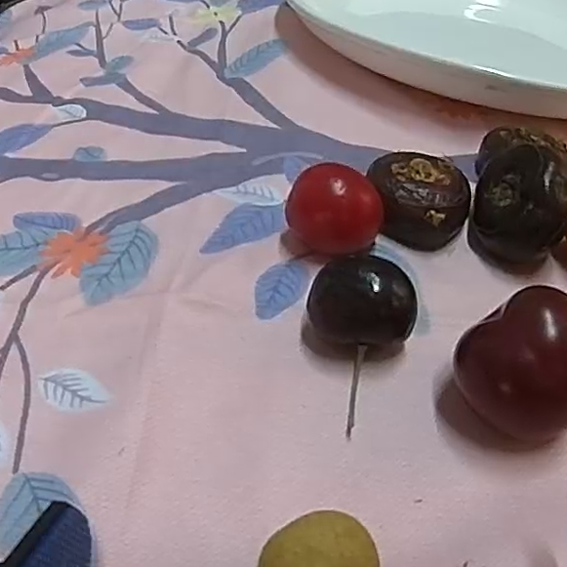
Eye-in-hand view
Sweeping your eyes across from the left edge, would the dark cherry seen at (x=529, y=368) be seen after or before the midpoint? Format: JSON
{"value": "after"}
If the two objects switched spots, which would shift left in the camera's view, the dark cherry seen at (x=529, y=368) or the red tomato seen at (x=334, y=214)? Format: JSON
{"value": "the dark cherry"}
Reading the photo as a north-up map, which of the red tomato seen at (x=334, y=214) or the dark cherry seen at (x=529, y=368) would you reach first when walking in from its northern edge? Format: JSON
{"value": "the red tomato"}
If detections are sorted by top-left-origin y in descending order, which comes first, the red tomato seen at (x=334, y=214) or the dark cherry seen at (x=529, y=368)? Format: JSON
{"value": "the dark cherry"}
